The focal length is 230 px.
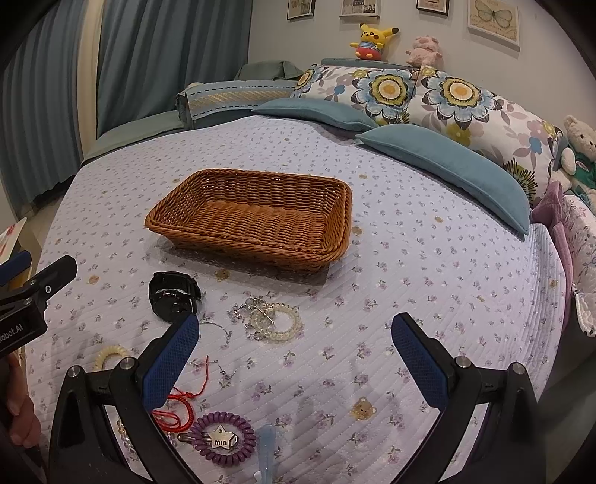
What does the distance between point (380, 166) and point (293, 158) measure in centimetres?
26.0

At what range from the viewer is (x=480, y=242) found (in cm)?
37.9

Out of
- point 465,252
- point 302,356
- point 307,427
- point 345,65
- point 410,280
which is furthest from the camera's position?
point 345,65

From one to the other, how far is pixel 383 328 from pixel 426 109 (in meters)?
0.861

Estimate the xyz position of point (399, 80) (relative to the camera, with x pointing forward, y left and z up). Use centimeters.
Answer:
(72.6, -45.0, 73.7)

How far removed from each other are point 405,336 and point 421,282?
0.230 meters

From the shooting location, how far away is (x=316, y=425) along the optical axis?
0.155m

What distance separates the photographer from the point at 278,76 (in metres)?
1.423

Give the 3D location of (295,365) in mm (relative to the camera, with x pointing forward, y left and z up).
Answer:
(202, 1, -114)

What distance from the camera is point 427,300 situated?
264mm

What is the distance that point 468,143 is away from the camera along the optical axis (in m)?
0.571

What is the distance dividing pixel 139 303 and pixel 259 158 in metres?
0.503

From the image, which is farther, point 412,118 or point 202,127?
point 202,127

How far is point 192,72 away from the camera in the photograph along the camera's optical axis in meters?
1.569

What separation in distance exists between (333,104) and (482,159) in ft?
1.996

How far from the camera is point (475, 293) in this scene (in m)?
0.297

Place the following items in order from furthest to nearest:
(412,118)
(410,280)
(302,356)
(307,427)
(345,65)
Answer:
(345,65) → (412,118) → (410,280) → (302,356) → (307,427)

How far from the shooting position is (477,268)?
13.16 inches

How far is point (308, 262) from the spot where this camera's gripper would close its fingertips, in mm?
117

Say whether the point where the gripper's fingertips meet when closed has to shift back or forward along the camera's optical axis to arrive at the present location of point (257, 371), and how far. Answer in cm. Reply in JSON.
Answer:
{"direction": "forward", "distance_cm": 6.6}

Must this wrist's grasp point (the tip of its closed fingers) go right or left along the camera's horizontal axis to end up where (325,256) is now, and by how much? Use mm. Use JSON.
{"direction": "right", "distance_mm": 29}

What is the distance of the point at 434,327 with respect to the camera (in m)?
0.230

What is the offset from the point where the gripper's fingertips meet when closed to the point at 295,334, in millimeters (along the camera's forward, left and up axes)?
(101, 3, -54)

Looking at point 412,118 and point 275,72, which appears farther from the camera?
point 275,72

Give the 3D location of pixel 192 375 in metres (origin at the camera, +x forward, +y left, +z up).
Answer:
(0.182, 0.102, -0.124)

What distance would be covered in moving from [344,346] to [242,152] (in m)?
0.609

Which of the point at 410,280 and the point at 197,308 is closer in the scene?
the point at 197,308
